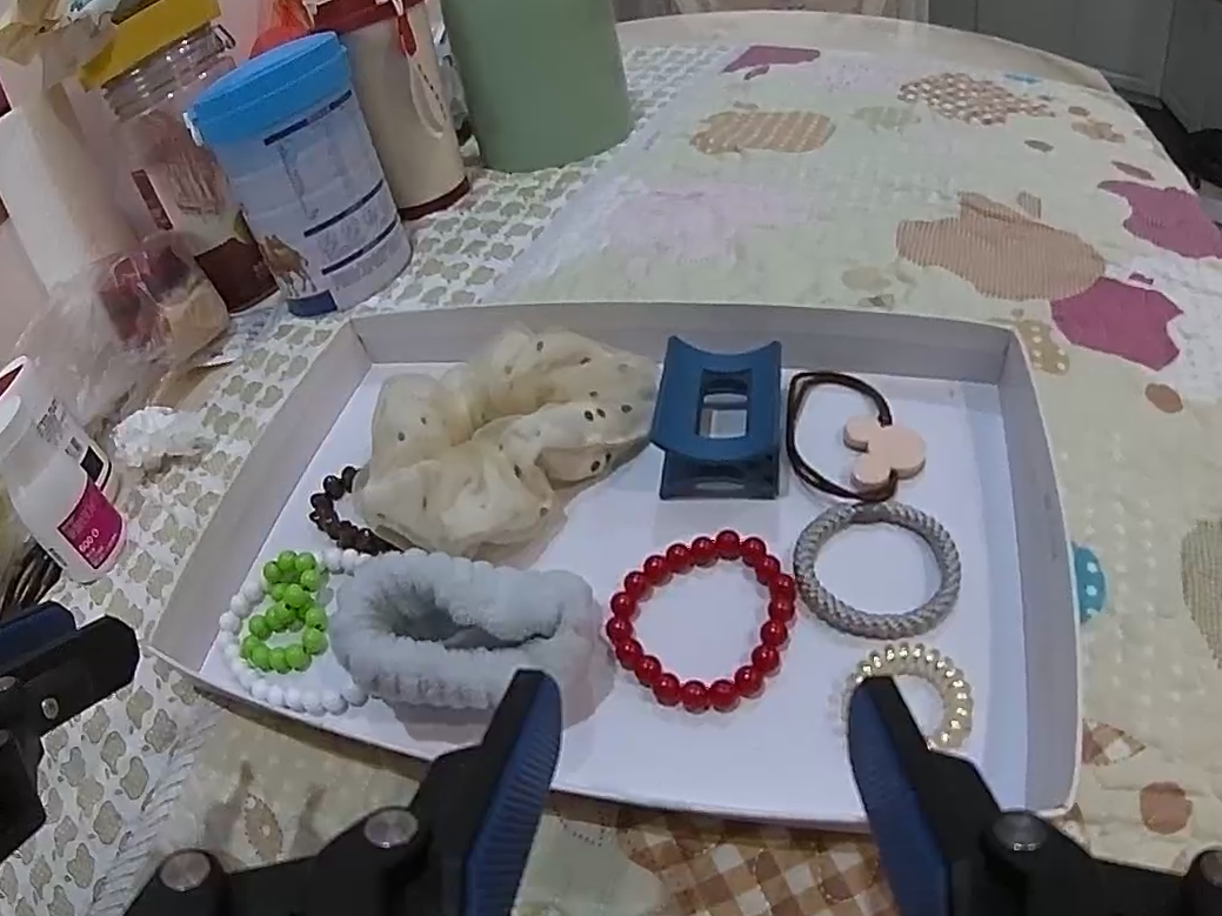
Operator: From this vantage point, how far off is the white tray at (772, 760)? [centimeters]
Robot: 21.5 cm
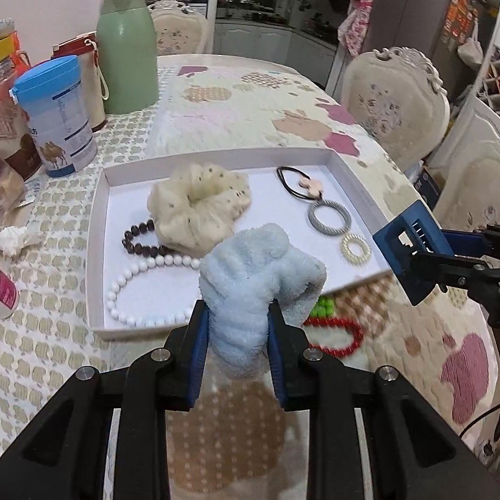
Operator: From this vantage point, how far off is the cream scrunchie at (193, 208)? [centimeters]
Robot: 25.0 cm
